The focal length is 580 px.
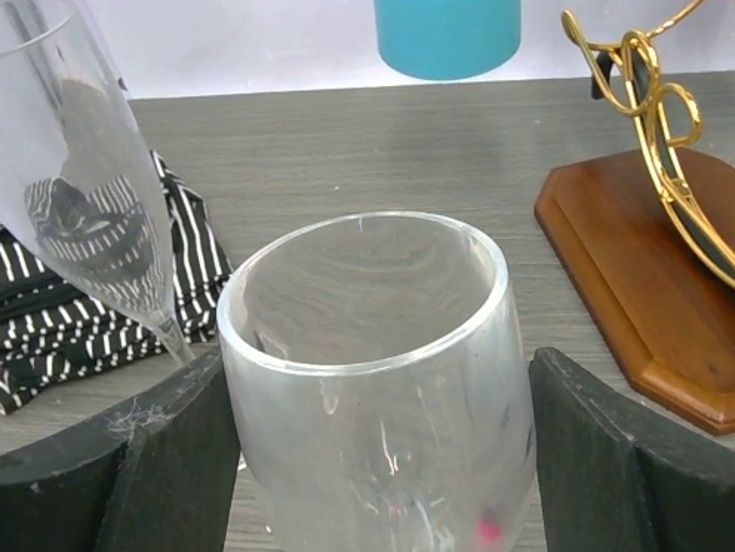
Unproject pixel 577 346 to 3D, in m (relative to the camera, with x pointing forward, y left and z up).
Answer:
(0.313, -0.115, -0.039)

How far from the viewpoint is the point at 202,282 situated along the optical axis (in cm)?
37.6

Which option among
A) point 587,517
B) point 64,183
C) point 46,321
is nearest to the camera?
point 587,517

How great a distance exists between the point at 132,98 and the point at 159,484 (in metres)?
0.63

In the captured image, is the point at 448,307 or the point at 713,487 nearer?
the point at 713,487

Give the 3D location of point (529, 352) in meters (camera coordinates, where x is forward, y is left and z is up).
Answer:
(0.314, -0.089, -0.042)

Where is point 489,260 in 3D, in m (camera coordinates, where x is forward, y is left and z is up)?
(0.127, -0.027, 0.003)

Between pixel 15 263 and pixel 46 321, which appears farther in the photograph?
pixel 15 263

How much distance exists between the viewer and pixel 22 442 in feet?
1.07

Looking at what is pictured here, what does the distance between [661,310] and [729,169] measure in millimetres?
146

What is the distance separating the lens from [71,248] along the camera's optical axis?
0.654 feet

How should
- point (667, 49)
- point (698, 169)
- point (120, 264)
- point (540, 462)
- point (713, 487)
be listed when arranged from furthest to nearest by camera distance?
point (667, 49), point (698, 169), point (120, 264), point (540, 462), point (713, 487)

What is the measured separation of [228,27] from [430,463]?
0.55 metres

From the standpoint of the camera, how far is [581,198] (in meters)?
0.38

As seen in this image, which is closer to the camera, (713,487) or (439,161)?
(713,487)

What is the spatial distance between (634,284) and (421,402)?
255mm

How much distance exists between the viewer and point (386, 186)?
0.44 meters

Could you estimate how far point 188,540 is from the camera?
10.5cm

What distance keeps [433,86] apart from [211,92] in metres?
0.24

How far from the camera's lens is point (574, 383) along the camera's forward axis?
0.378 ft

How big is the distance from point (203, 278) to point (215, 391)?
26.9 centimetres

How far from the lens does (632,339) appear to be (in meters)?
0.29

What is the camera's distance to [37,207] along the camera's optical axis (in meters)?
0.18
